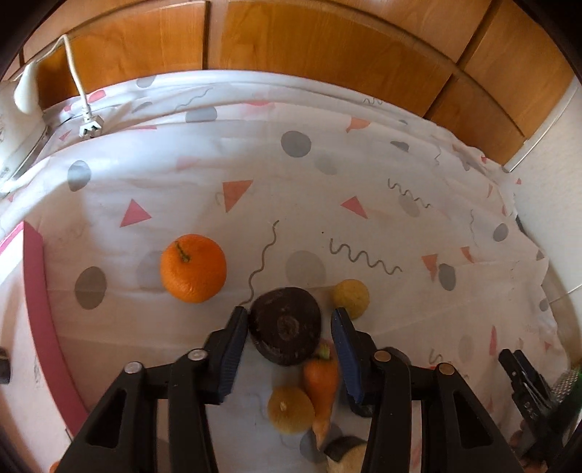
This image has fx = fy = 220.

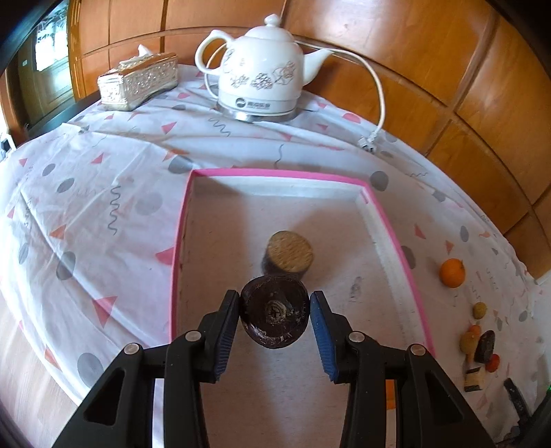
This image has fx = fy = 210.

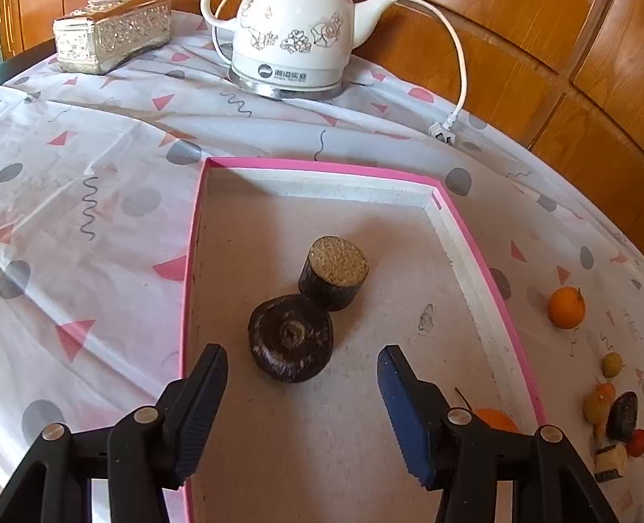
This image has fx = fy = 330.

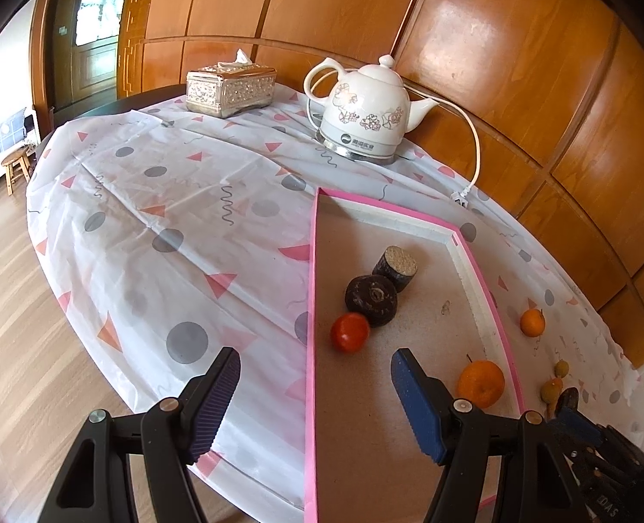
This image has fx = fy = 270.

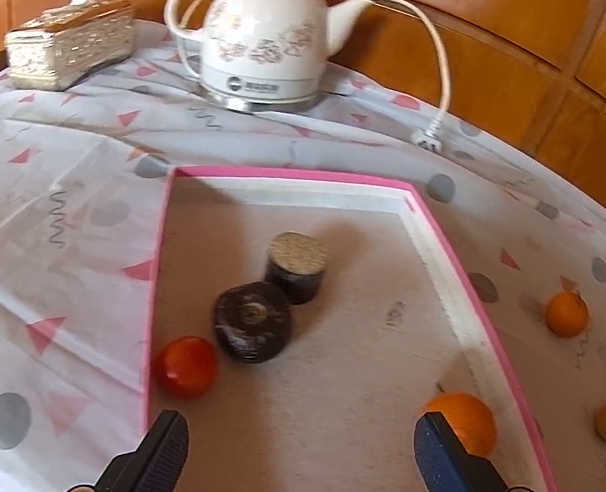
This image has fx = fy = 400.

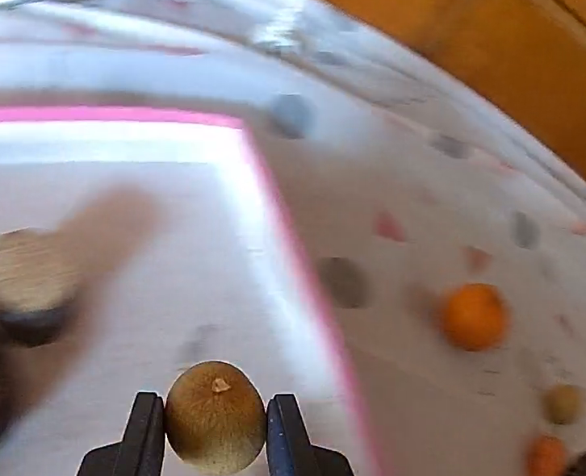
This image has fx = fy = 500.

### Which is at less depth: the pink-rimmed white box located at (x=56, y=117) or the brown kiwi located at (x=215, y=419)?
The brown kiwi.

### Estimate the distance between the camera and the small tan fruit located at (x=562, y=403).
Around 27.6 cm.

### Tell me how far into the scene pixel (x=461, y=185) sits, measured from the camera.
Around 36.6 cm.

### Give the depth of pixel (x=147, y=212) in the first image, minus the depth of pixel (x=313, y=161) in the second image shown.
-11.1 cm.

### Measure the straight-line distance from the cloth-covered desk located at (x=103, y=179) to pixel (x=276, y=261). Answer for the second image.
Around 23.5 cm.

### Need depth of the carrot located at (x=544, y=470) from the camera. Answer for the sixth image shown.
Around 23.2 cm.

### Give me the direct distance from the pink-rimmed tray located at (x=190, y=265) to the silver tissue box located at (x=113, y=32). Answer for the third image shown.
Around 41.3 cm.

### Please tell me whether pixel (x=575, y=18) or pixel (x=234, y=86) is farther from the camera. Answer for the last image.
Pixel (x=575, y=18).

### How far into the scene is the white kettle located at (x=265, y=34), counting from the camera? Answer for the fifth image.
Around 37.5 cm.

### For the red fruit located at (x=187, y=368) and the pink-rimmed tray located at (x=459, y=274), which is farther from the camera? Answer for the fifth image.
The pink-rimmed tray.

